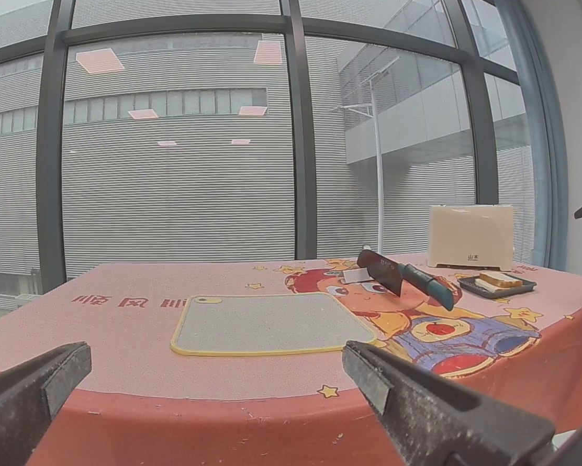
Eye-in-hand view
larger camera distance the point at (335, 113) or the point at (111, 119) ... the point at (335, 113)
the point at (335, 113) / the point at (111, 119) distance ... 133cm
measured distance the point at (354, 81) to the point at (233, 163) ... 91cm
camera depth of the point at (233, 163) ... 149cm
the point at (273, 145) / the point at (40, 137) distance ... 136cm
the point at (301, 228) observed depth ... 155cm
